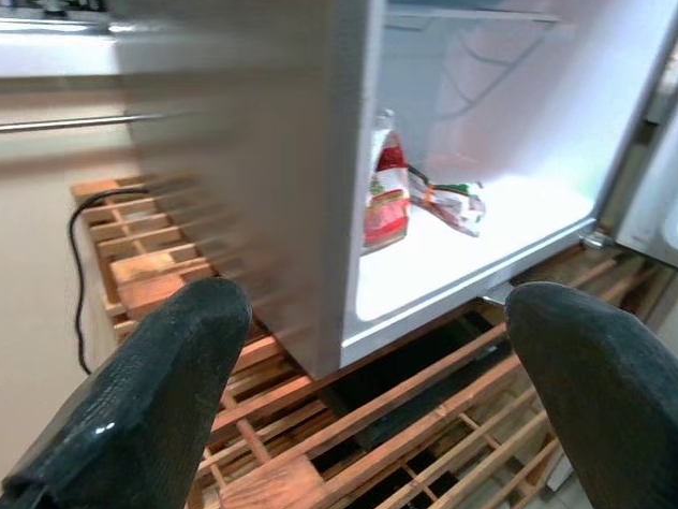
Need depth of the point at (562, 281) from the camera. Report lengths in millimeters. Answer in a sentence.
In this image, the depth of the point at (562, 281) is roughly 463 millimeters.

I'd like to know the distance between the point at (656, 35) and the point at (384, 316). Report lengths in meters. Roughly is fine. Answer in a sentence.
The distance from the point at (656, 35) to the point at (384, 316) is 0.37 meters.

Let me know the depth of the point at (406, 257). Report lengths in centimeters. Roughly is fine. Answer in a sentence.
The point at (406, 257) appears at a camera distance of 39 centimeters.

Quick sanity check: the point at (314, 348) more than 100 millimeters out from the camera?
yes

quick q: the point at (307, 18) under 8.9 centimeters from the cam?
no

